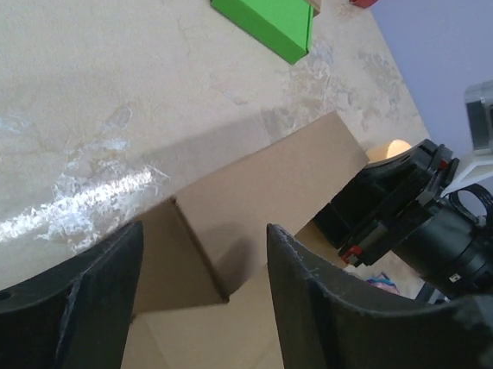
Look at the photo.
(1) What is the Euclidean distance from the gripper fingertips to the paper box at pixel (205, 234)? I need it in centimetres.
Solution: 0.5 cm.
